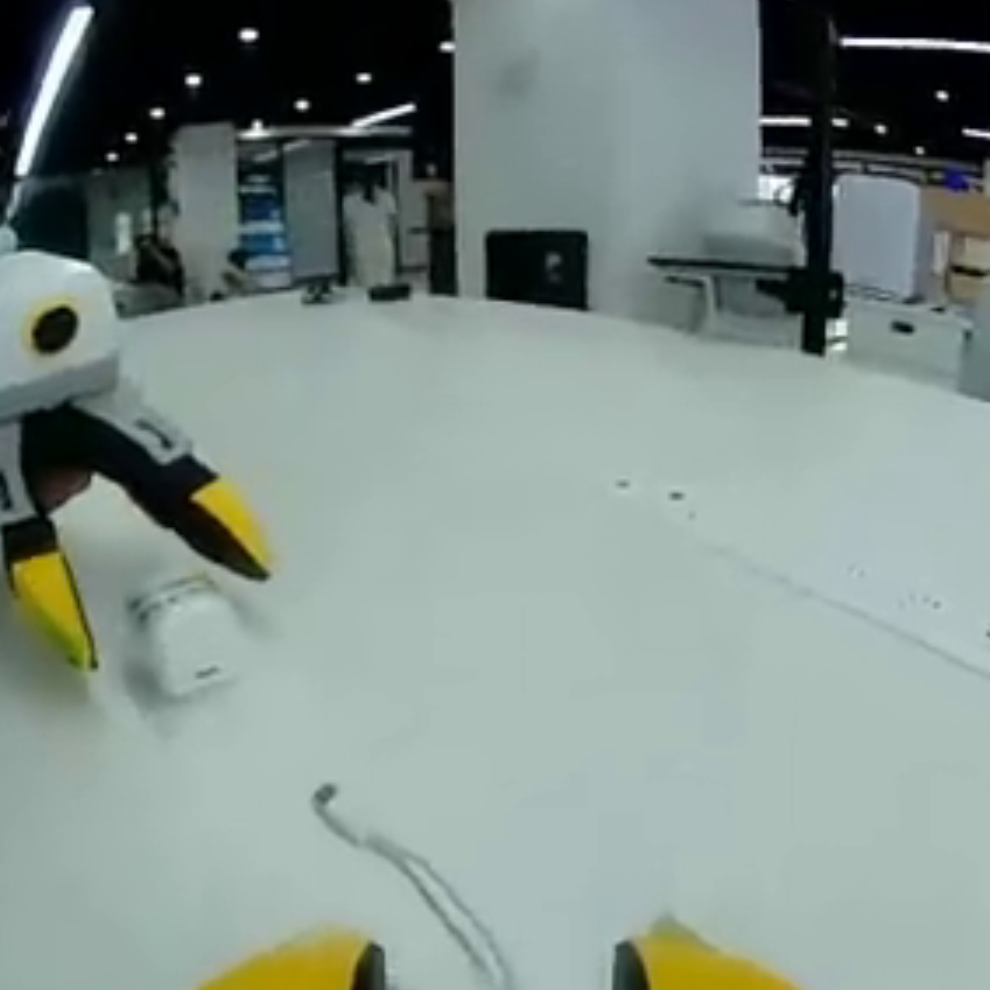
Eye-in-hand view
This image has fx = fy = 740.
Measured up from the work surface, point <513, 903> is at 0 inches.
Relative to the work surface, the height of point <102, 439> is 3 inches.
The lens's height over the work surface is 6 inches.
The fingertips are 2 inches off the work surface.
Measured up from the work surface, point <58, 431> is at 3 inches.
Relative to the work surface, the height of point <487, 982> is 0 inches.
